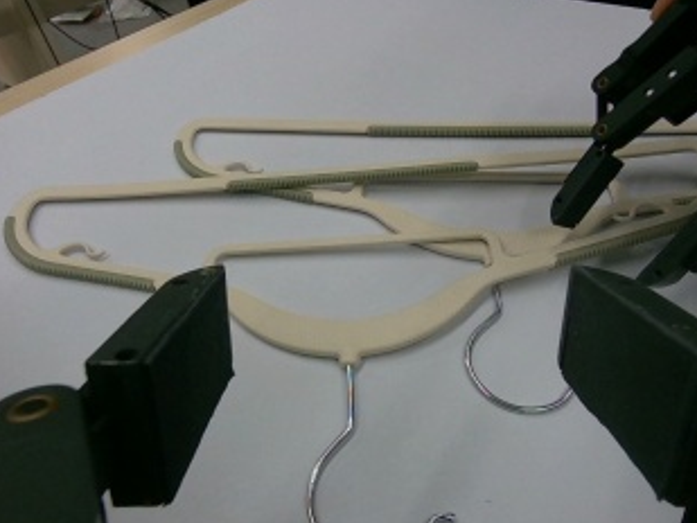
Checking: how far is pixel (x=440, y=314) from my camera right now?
0.236 metres
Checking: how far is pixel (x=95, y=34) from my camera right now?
2.033 metres
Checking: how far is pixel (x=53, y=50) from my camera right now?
1.505 metres
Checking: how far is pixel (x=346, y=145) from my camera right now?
0.338 metres
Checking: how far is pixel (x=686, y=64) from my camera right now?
0.200 metres
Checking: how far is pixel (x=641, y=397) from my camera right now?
0.076 metres
